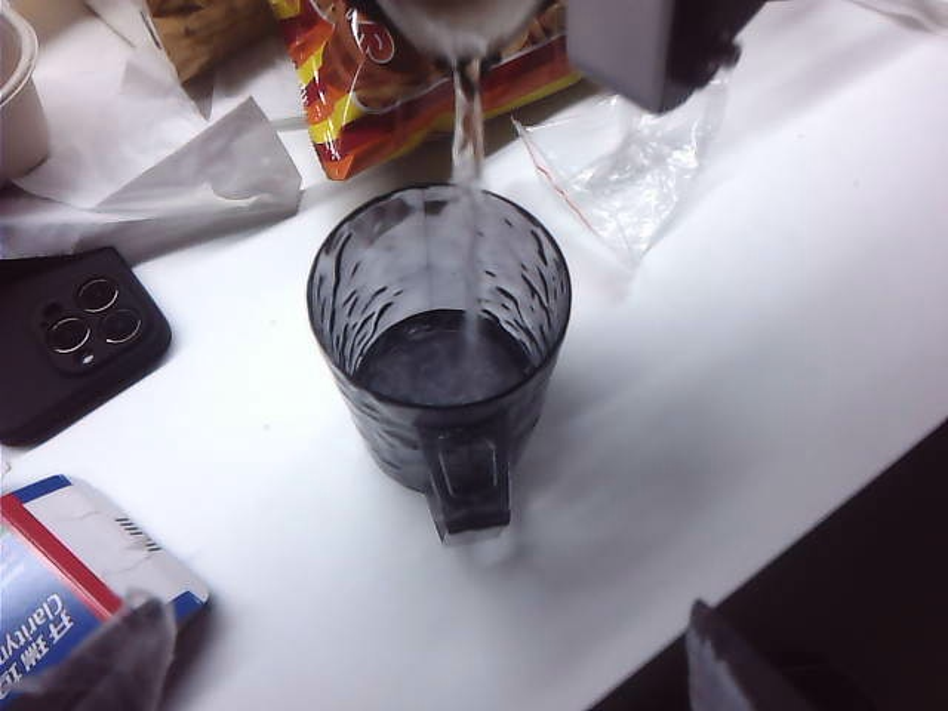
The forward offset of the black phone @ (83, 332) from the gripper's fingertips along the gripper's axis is 0.182 m.
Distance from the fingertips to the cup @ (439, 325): 0.192 m.
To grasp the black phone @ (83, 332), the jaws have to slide left.
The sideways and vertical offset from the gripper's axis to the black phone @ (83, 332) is 0.158 m left and 0.046 m down.
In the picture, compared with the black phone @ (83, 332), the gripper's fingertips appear lower.
